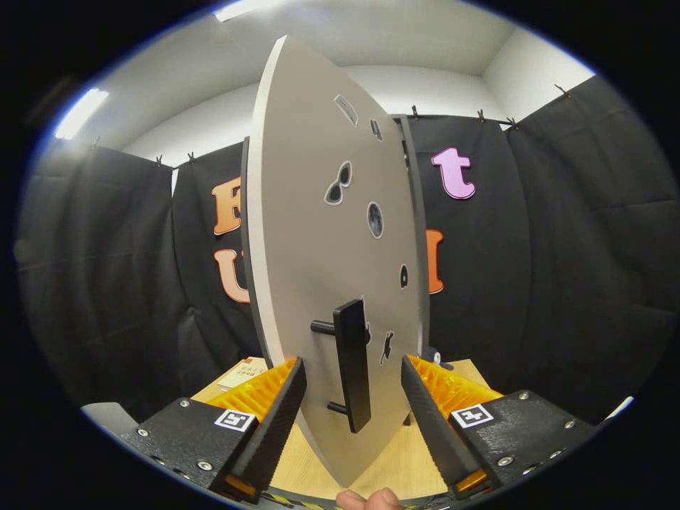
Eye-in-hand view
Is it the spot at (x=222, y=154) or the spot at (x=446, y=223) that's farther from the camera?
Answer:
spot at (x=222, y=154)
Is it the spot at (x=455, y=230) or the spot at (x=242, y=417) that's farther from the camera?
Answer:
spot at (x=455, y=230)
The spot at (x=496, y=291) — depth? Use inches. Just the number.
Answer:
32.4
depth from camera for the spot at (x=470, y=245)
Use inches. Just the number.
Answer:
33.4
